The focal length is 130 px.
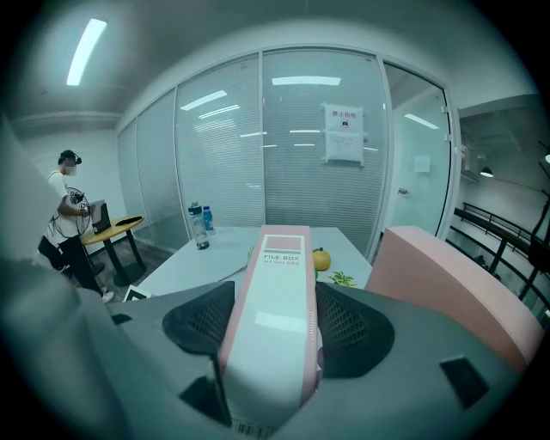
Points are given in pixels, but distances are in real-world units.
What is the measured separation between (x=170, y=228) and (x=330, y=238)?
211.3 centimetres

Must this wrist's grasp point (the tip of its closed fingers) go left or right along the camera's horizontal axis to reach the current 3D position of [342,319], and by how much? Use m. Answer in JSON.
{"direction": "right", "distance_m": 0.046}

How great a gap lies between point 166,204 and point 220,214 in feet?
3.197

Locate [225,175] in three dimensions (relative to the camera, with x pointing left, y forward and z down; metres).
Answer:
(0.470, 1.203, -0.434)

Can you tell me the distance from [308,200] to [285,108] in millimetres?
829

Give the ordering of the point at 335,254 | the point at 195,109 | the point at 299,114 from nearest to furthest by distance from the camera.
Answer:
the point at 335,254 → the point at 299,114 → the point at 195,109

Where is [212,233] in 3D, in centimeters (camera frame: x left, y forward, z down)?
(42.0, 85.0, 9.6)

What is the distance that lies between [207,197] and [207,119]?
2.709 feet

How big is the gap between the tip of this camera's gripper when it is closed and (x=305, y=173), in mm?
1089

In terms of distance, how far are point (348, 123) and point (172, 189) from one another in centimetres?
205.3

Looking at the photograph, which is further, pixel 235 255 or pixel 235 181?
pixel 235 181

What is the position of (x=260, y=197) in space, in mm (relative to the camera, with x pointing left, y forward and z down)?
(116, 1198, -209)

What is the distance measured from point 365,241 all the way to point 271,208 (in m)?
1.006

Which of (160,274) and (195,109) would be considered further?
(195,109)

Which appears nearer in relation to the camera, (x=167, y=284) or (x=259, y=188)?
(x=167, y=284)

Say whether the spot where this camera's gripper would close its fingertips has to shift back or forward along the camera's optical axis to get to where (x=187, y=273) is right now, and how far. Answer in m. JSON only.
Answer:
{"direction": "forward", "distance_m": 0.379}

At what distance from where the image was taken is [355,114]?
776mm

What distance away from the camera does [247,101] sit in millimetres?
923

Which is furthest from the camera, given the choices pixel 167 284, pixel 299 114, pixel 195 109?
pixel 195 109

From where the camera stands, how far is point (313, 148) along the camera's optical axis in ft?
3.184

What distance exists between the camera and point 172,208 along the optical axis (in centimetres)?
152.5

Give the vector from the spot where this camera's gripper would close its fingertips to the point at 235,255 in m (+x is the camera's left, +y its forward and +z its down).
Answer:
(0.185, 0.520, 0.129)

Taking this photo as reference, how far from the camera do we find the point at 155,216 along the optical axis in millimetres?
1681

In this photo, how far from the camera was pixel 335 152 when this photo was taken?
0.930 metres

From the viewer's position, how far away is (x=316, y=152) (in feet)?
3.205

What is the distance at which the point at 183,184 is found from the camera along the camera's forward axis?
1.357 m

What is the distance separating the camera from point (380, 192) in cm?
95.7
